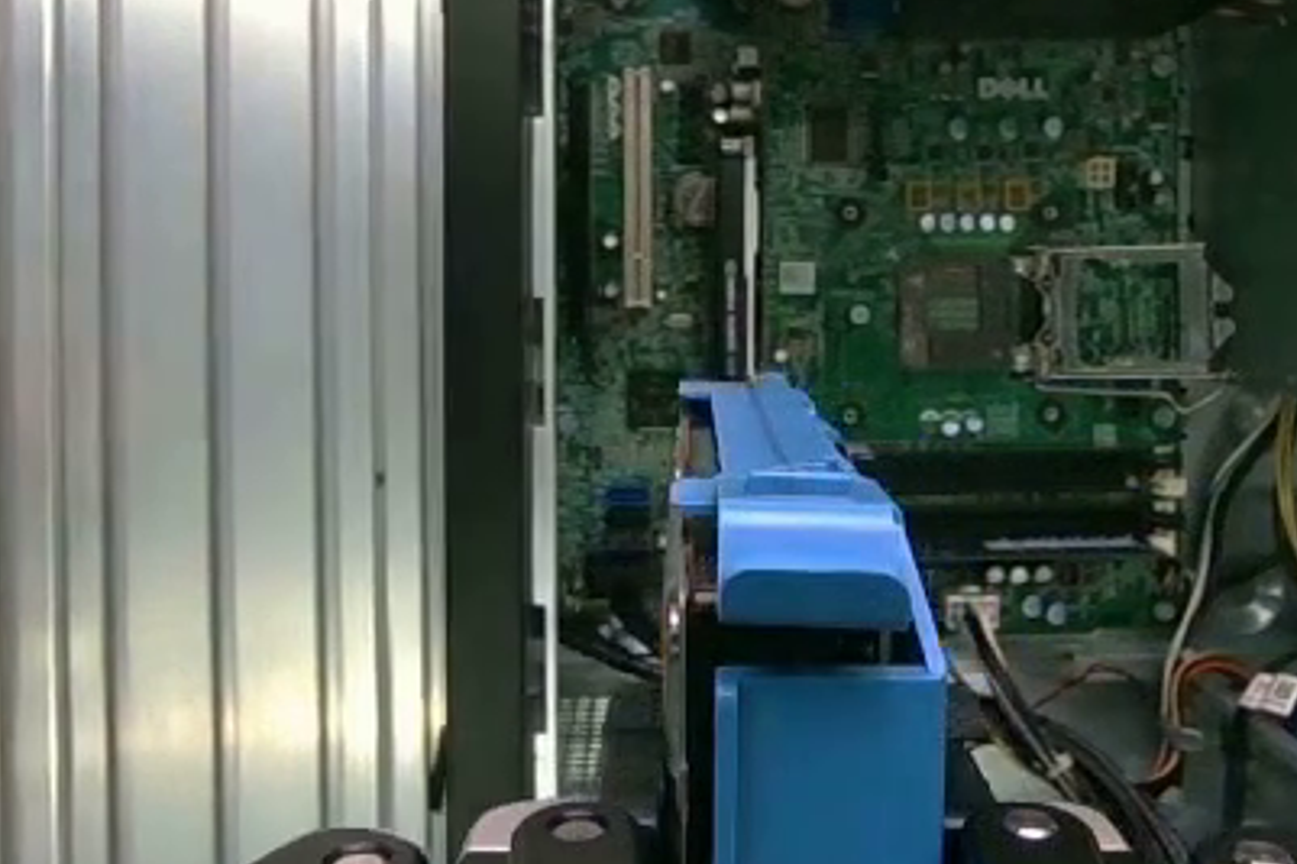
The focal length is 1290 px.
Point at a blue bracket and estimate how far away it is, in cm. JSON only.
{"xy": [823, 749], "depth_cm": 11.5}
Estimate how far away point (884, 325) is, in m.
0.474
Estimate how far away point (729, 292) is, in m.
0.454
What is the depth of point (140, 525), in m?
0.480
